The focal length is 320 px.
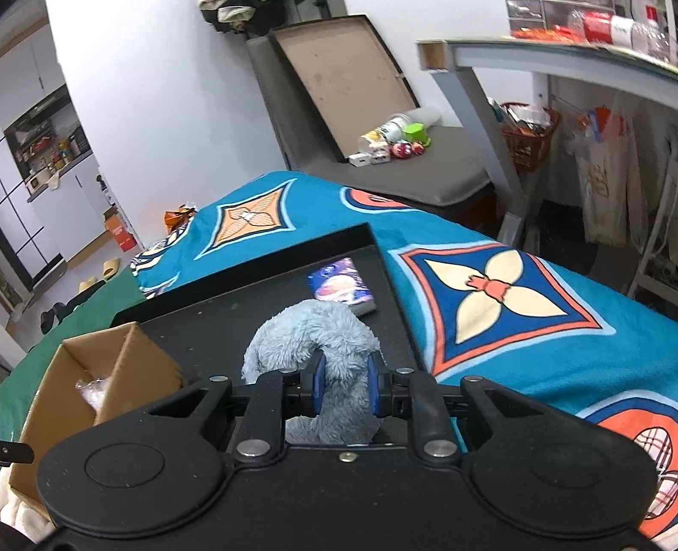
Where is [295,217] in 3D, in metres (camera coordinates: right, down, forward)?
(-0.067, -0.089, 0.480)

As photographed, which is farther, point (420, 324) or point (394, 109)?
point (394, 109)

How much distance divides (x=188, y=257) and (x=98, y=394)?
0.293 m

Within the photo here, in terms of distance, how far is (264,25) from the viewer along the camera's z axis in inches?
36.33

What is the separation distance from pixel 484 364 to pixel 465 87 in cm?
29.6

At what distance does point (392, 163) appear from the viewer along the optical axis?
630mm

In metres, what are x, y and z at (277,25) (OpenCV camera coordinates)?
(-0.248, -0.977, 0.942)

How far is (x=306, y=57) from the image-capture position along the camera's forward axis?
640mm

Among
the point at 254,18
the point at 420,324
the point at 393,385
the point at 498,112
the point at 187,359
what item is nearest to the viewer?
the point at 393,385

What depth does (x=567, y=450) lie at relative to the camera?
4.5cm

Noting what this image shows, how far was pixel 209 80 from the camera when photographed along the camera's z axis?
3.891 feet

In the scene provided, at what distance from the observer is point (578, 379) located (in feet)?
0.579

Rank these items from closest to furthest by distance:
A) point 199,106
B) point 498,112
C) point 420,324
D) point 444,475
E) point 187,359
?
point 444,475
point 420,324
point 187,359
point 498,112
point 199,106

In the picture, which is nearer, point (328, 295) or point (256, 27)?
point (328, 295)

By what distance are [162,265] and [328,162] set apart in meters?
0.439

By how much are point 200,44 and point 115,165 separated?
66.7cm

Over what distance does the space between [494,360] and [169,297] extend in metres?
0.379

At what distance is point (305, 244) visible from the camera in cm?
35.8

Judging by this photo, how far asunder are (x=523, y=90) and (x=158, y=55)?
1.404 meters

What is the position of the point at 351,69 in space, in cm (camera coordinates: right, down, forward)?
(2.8, -53.9, 70.8)

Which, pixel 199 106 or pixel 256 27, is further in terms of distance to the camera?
pixel 199 106

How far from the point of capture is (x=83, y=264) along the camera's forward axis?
1.872 m

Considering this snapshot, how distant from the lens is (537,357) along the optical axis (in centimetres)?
20.8
